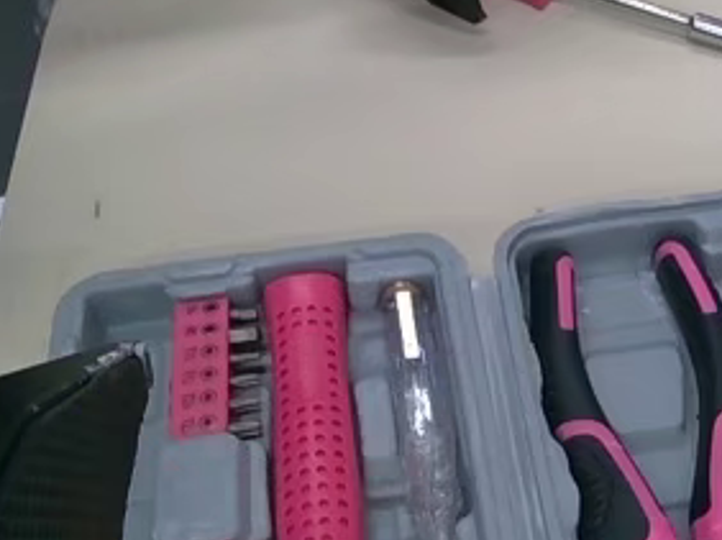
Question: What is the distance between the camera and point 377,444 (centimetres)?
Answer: 26.6

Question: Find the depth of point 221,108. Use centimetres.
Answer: 36.6

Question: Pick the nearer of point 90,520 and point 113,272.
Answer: point 90,520

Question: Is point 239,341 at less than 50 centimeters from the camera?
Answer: Yes

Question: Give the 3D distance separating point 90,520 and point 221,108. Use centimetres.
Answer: 29.5

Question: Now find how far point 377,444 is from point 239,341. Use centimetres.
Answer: 5.1

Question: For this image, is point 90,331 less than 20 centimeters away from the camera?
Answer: No

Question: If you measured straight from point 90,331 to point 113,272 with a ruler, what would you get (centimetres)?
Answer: 1.9

